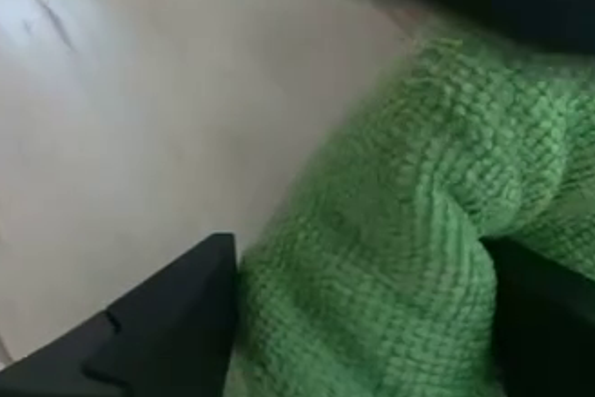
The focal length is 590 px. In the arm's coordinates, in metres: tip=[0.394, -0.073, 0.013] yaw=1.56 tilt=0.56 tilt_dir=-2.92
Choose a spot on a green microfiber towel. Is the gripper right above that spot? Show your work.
Green microfiber towel: pixel (532, 149)
Where the gripper would land: (371, 262)
Offset right in the picture ~ 0.025 m
Offset up in the picture ~ 0.015 m
Picture right, in the arm's axes = (cos(yaw), sin(yaw)) = (cos(1.56), sin(1.56)) = (0.011, 1.000)
Picture up, in the arm's axes = (-sin(yaw), cos(yaw)) = (-1.000, 0.011)
Move = offset right * picture right + offset up * picture up = 0.025 * (0.011, 1.000) + 0.015 * (-1.000, 0.011) = (-0.015, 0.025) m
Goal = tip + move = (0.394, -0.073) + (-0.015, 0.025) = (0.379, -0.048) m
Length of the move = sqrt((-0.015)**2 + 0.025**2) = 0.029 m
Lined up (within 0.02 m)? 0.029 >= 0.02, so no
